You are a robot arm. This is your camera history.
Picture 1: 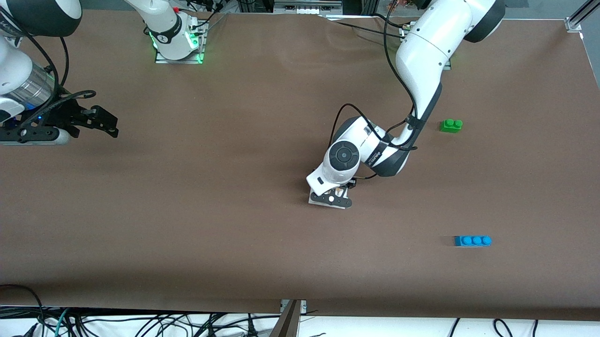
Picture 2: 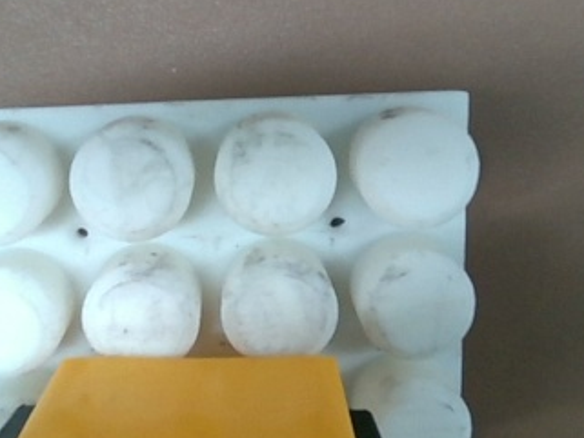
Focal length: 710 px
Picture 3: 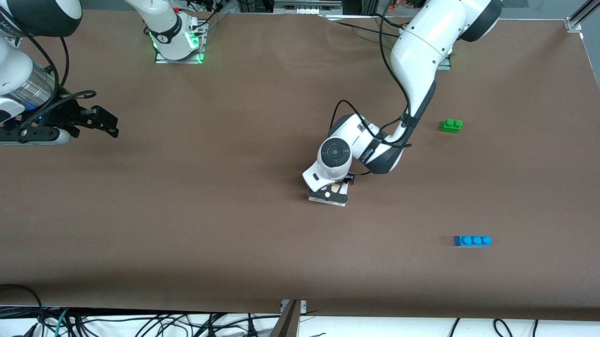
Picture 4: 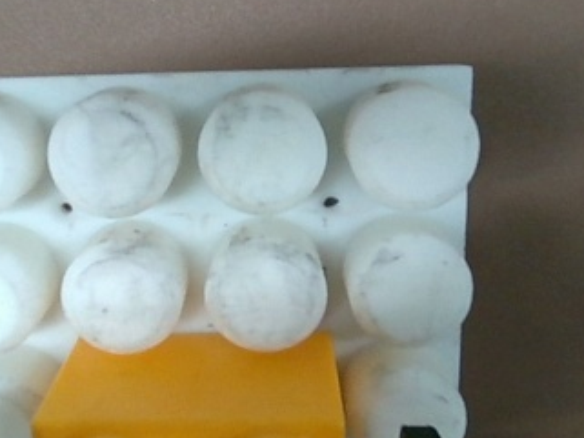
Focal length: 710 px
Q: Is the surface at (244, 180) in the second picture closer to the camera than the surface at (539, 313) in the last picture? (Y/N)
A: Y.
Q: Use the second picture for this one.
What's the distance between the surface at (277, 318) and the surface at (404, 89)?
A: 6.5 centimetres.
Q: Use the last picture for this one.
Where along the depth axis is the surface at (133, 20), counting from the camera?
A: 16.2 centimetres.
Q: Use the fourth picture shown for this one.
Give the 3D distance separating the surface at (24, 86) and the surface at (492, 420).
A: 14.8 centimetres.
